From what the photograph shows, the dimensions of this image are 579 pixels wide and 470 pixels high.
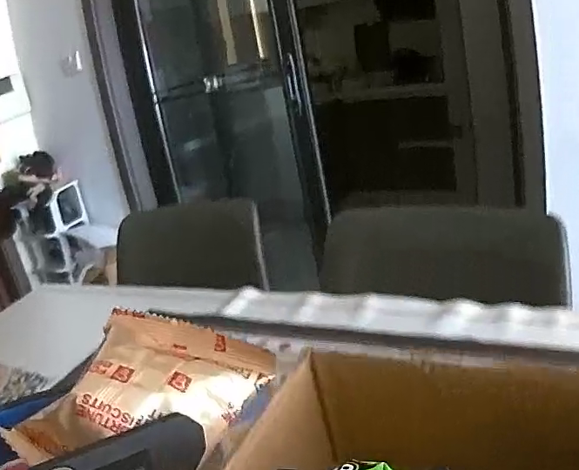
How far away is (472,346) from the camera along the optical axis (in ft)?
1.957

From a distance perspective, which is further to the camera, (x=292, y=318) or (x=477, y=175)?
(x=477, y=175)

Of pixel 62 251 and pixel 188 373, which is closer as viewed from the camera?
pixel 188 373

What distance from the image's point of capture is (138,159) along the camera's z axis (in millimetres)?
2097

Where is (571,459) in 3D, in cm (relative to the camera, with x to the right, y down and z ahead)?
(18.7, 14.4, 29.9)

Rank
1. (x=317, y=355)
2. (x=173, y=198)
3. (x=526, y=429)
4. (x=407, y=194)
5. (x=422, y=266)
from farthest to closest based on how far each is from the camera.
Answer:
1. (x=407, y=194)
2. (x=173, y=198)
3. (x=422, y=266)
4. (x=317, y=355)
5. (x=526, y=429)

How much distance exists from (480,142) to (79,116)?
1.559 meters

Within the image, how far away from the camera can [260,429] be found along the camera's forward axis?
0.307m

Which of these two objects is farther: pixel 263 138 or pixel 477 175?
pixel 263 138

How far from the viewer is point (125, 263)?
112.6 centimetres

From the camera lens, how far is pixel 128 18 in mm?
1912

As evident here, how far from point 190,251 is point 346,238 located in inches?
14.63

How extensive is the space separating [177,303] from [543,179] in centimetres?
96.2

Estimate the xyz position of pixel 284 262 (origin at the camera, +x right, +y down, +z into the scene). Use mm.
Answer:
(-19, 101, 1998)

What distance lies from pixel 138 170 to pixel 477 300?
1685 millimetres

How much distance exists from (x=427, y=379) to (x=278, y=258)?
1.681m

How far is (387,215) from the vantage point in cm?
78.9

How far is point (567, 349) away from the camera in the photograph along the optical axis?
54.4 centimetres

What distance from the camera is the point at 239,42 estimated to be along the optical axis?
5.775ft

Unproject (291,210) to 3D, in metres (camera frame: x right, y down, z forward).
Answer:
(0.005, -0.088, 1.894)

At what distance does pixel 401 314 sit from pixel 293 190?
3.911 feet

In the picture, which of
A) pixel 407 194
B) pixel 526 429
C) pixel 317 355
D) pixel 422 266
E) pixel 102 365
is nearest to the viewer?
pixel 102 365

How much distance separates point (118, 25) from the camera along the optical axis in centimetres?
194.5
